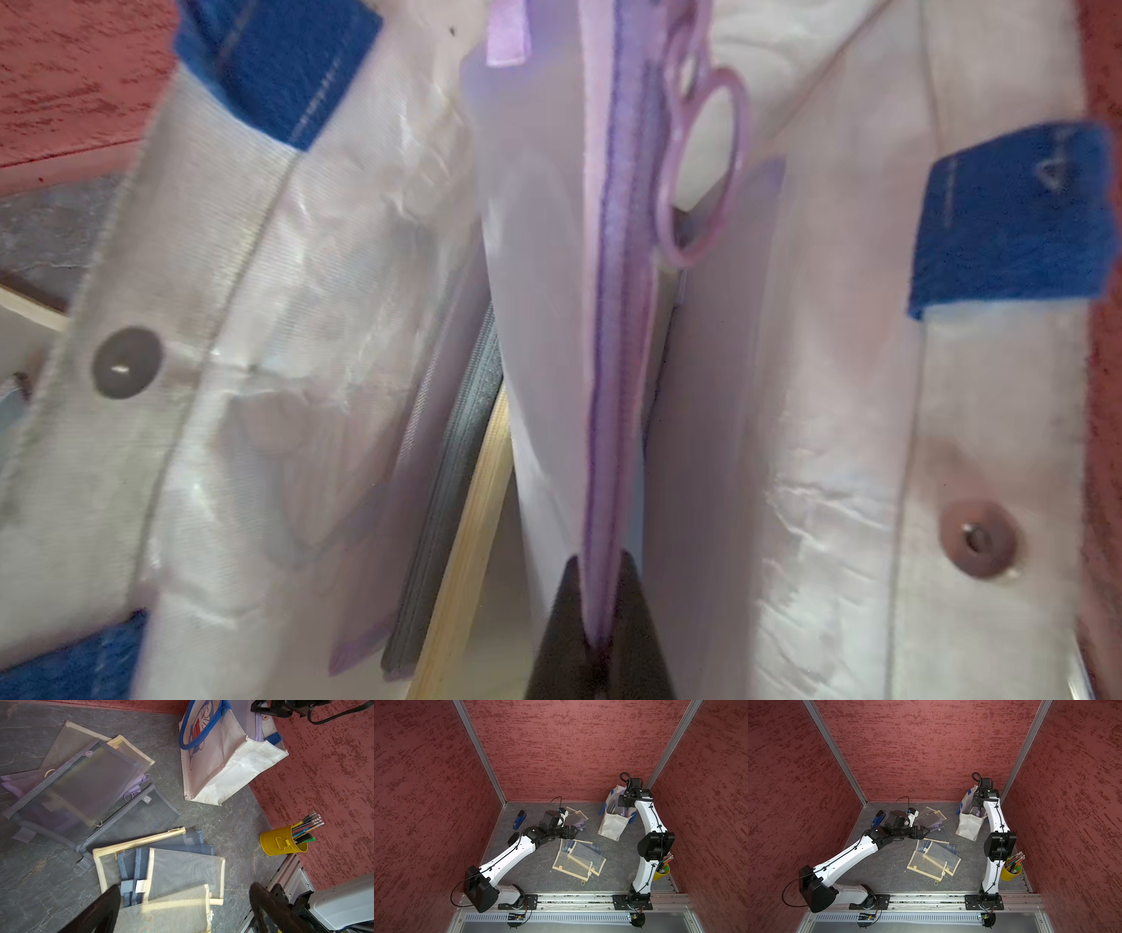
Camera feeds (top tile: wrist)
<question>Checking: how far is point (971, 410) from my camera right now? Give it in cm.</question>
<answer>10.9 cm</answer>
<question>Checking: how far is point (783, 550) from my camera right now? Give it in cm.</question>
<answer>15.1 cm</answer>
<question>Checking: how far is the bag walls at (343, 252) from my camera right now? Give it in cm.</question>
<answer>15.1 cm</answer>
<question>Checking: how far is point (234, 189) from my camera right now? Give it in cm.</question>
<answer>11.9 cm</answer>
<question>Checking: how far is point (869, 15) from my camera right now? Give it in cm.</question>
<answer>14.6 cm</answer>
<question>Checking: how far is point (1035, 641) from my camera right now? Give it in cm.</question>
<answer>9.6 cm</answer>
